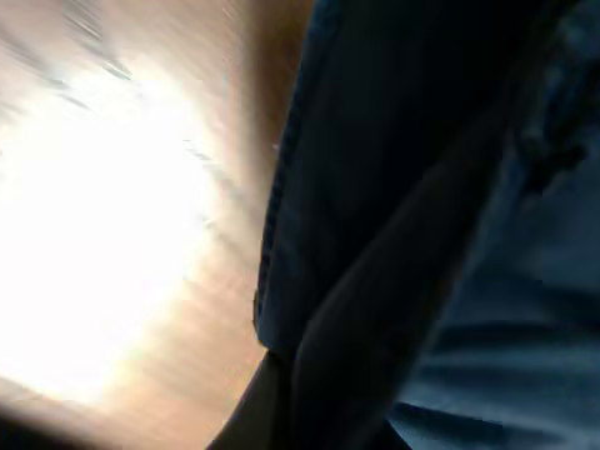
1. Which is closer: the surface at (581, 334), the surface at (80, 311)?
the surface at (80, 311)
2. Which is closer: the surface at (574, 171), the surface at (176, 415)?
the surface at (574, 171)
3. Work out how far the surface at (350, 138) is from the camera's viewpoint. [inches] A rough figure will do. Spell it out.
five inches
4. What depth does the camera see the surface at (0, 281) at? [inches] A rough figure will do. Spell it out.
five inches
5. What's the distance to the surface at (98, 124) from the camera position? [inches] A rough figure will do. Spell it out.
four inches
